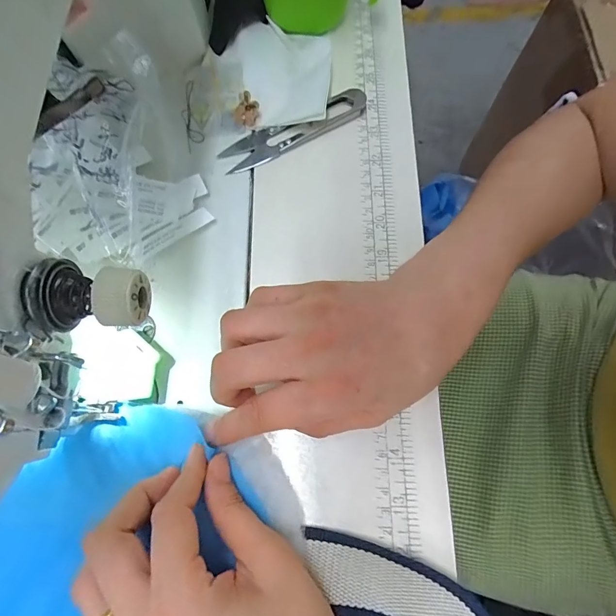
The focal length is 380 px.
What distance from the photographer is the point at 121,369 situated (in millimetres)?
235

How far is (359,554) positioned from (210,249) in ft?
0.68

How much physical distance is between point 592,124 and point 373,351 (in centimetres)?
25.0

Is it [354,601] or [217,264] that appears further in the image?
[217,264]

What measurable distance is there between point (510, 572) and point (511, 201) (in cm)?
39.2

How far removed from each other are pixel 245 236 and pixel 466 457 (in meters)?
0.38

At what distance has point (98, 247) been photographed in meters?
0.26

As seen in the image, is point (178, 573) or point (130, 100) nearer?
point (178, 573)

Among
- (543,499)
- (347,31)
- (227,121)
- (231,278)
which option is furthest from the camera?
(543,499)

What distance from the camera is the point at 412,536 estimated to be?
214 millimetres

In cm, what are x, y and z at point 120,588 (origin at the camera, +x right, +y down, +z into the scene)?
(-8.2, 12.3, 16.5)

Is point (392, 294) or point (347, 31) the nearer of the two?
point (392, 294)

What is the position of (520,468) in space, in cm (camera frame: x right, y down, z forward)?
(24.3, 18.3, 43.0)

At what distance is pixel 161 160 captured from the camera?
280mm

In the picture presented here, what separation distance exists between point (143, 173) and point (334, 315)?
18.5 cm

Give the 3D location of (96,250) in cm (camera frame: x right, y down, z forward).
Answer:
(-14.5, -4.0, 25.7)

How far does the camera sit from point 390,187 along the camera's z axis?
0.915ft

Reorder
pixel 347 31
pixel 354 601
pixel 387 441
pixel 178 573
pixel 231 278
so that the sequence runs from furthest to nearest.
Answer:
pixel 347 31, pixel 231 278, pixel 387 441, pixel 354 601, pixel 178 573

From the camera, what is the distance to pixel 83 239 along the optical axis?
25.9 centimetres

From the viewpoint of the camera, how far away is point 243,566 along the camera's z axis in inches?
7.16

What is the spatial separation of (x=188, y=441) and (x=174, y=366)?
48 millimetres

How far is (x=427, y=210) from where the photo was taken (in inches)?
32.49

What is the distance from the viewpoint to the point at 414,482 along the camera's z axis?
222 millimetres
